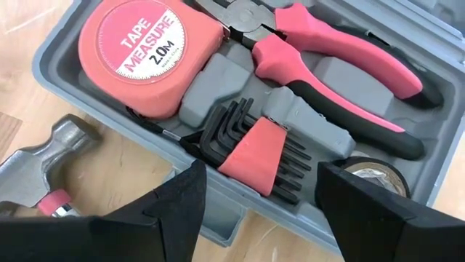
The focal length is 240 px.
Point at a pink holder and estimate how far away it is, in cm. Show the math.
Pixel: (250, 148)
Opposite edges: (243, 182), (275, 123)
Size in pixels = √((275 - 243)² + (182 - 123)²) = 67 px
Real size ≈ 3.2 cm
Distance from the camera = focal length · real size / size in pixels = 240 · 3.2 / 67 = 11.5 cm
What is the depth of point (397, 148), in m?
0.123
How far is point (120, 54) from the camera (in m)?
0.105
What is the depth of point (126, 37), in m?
0.107
